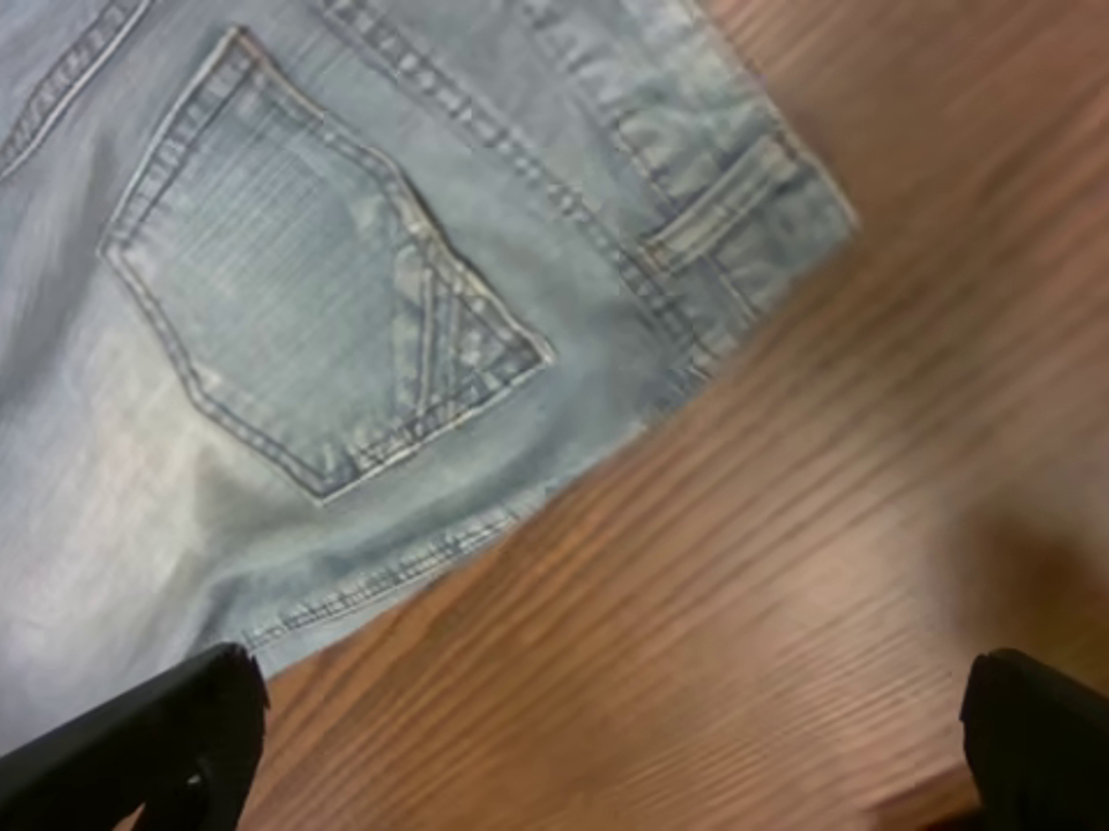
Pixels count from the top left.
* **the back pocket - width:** 13.5 centimetres
